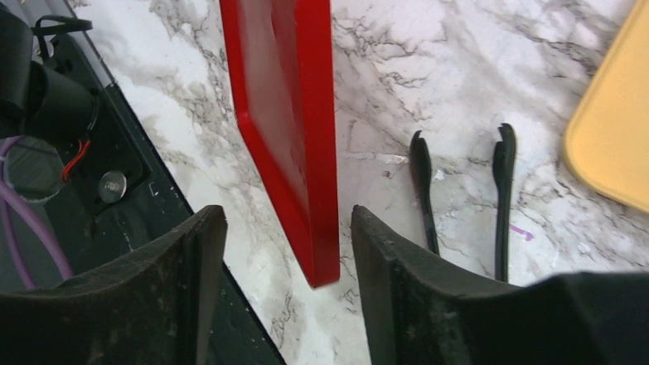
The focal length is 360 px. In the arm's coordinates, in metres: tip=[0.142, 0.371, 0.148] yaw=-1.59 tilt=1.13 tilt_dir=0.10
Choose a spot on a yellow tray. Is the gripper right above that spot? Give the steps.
Yellow tray: pixel (606, 140)
Going straight down, the gripper lands at: (337, 232)
Gap right in the picture ≈ 0.185 m
Gap up in the picture ≈ 0.056 m
Picture right, in the arm's axes = (cos(yaw), sin(yaw)) = (cos(-1.59), sin(-1.59)) = (-0.019, -1.000)
Picture up, in the arm's axes = (-sin(yaw), cos(yaw)) = (1.000, -0.019)
Move = gap right × picture right + gap up × picture up = 0.185 × (-0.019, -1.000) + 0.056 × (1.000, -0.019) = (0.052, -0.186) m
Target = tip + move = (0.142, 0.371) + (0.052, -0.186) = (0.194, 0.185) m
Length of the move = √(0.052² + (-0.186)²) = 0.193 m
Lined up (within 0.02 m)? 0.193 ≥ 0.02, so no
